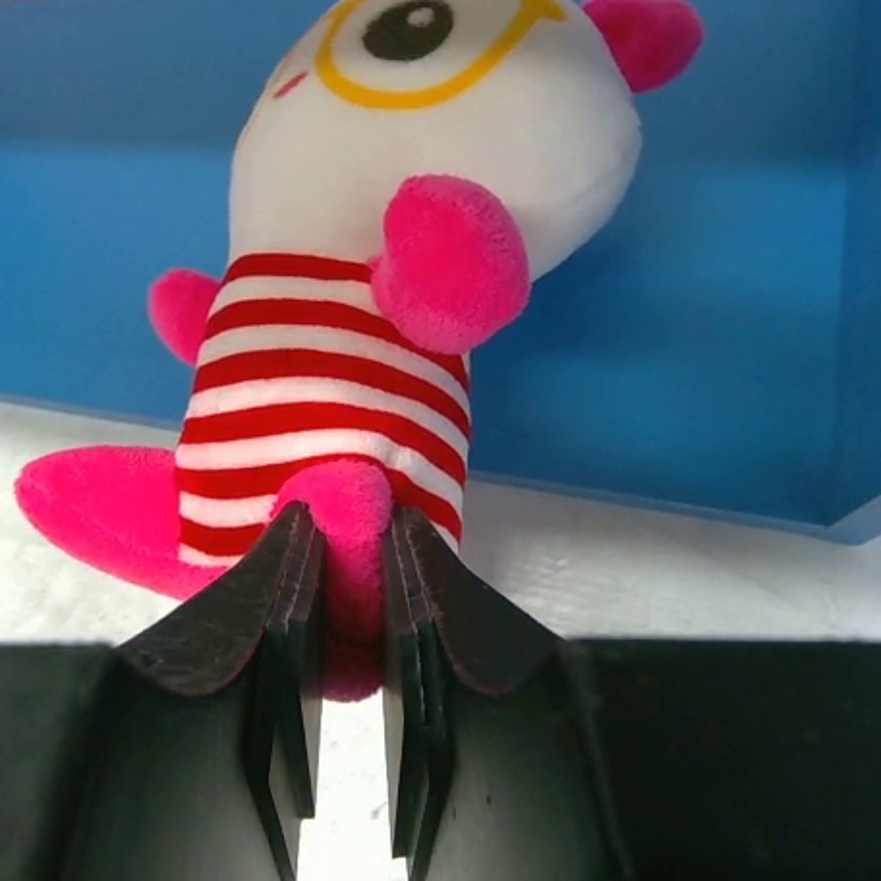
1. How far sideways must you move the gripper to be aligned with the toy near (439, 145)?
right: 2.1 cm
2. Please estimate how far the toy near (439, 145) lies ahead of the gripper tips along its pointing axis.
7.0 cm
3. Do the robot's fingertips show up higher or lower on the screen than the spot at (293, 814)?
higher
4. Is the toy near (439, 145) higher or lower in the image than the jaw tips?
higher
